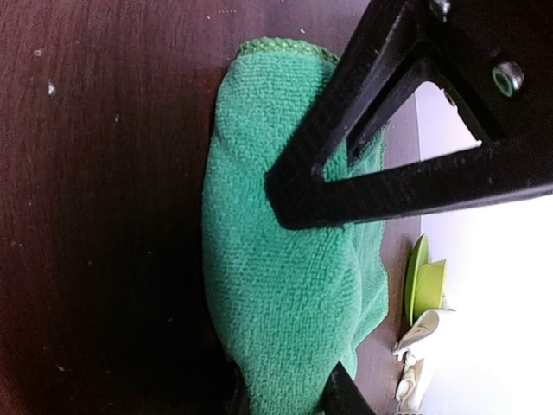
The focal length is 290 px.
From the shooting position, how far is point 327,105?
0.068 meters

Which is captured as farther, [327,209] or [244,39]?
[244,39]

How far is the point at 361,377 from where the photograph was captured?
0.245 meters

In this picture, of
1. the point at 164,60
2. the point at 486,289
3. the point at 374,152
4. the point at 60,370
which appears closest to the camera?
the point at 60,370

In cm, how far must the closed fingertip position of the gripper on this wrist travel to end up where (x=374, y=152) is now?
7.9

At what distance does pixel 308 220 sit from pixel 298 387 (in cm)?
4.7

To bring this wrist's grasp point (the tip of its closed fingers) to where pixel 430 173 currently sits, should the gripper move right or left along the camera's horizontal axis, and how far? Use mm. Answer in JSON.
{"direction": "right", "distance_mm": 28}

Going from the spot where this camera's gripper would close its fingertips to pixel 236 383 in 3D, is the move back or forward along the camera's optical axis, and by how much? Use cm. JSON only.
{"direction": "back", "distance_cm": 2.4}

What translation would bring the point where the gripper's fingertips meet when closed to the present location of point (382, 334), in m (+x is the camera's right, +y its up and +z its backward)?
(0.112, -0.089, -0.201)

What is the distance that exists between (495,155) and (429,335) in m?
0.371

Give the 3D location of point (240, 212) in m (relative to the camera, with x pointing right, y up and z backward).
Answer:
(-0.011, -0.002, -0.079)

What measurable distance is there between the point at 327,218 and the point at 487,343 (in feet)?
1.971

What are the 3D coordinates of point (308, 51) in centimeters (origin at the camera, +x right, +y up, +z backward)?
(0.9, 4.7, -8.1)

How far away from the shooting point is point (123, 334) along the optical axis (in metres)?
0.066

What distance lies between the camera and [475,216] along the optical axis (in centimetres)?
43.9

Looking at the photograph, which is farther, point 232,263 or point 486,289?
point 486,289

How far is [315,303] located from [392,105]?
0.063 meters

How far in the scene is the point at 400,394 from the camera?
460mm

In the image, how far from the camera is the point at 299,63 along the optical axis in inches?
3.14

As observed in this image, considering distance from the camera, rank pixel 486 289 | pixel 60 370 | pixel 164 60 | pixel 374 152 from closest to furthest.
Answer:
pixel 60 370 → pixel 164 60 → pixel 374 152 → pixel 486 289

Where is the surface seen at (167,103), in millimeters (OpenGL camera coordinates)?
(-33, 30, -78)

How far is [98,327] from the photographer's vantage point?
0.061 metres

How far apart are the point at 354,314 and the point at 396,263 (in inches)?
10.64

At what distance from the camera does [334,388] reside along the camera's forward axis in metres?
0.067

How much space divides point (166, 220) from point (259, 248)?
1.11 inches

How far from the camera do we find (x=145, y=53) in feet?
0.229
